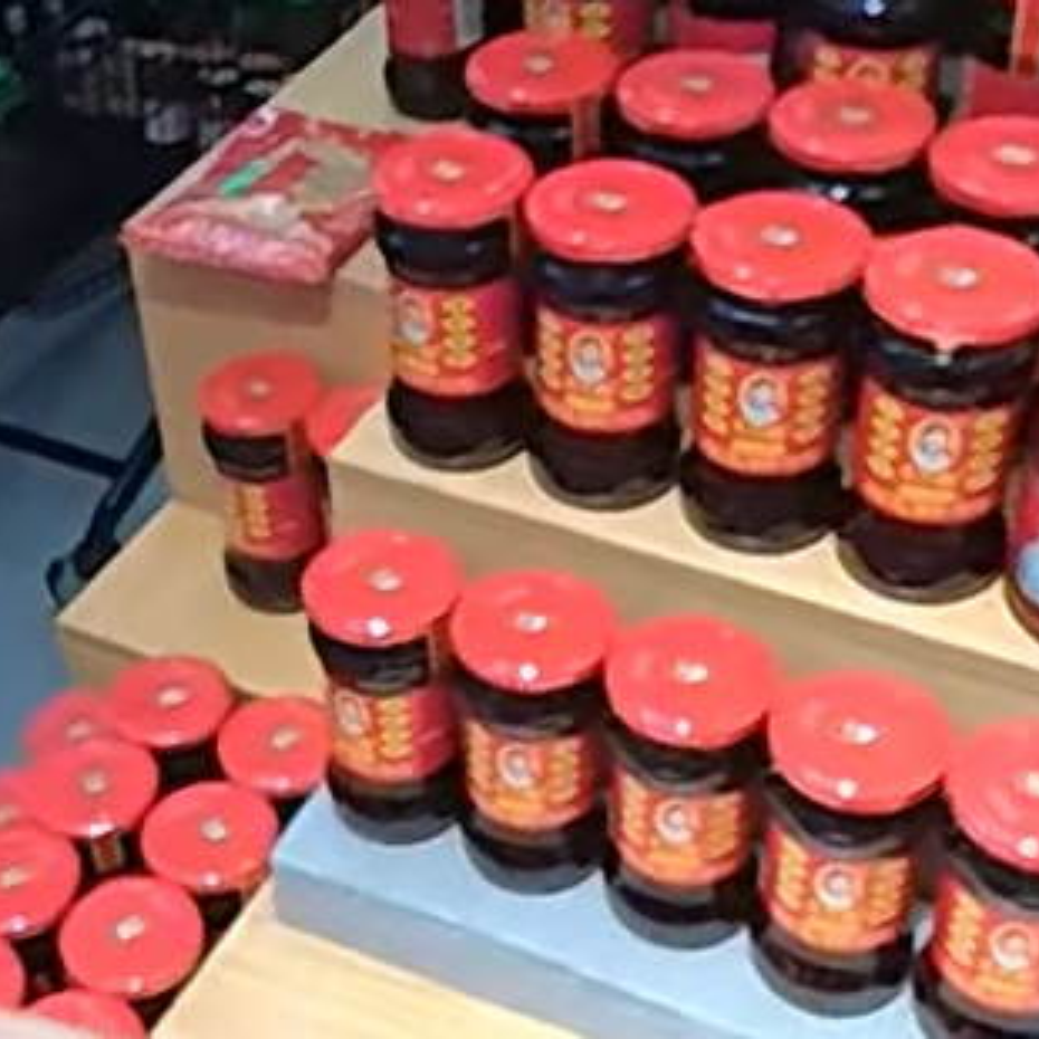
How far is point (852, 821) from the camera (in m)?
0.734
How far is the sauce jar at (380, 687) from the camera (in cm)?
85.1
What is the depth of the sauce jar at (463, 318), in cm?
83.0
